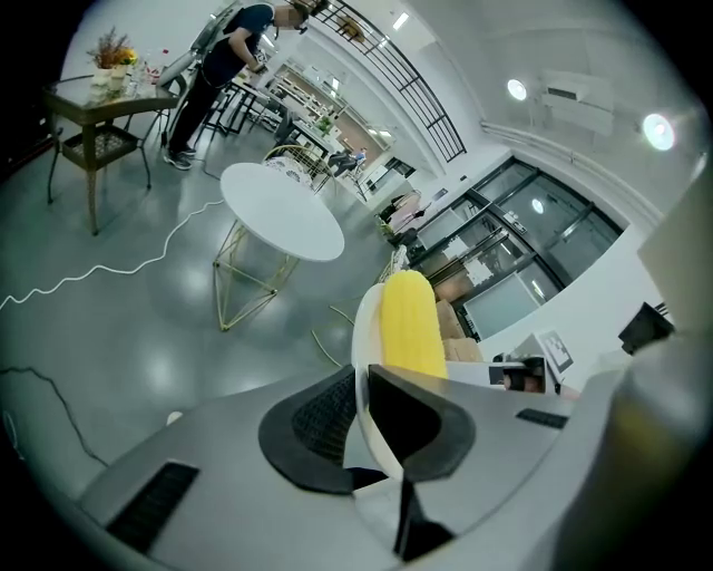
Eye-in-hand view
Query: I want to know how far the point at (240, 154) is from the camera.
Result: Approximately 161.1 centimetres.
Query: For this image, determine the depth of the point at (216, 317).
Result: Maybe 69.7 centimetres.
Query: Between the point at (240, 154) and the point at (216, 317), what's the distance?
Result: Roughly 224.6 centimetres.
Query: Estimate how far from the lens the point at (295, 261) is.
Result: 136.6 centimetres, roughly.
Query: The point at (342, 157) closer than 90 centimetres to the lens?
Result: no
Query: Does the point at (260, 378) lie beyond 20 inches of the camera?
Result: yes
